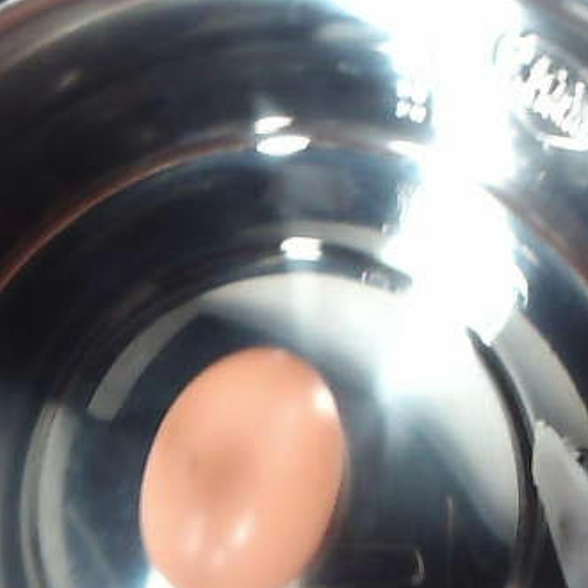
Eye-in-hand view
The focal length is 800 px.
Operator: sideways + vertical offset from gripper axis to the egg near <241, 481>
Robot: left 0.6 centimeters / down 2.5 centimeters
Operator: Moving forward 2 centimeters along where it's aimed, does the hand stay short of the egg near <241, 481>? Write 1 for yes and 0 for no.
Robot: 1
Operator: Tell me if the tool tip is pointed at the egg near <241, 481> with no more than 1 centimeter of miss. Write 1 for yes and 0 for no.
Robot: 0
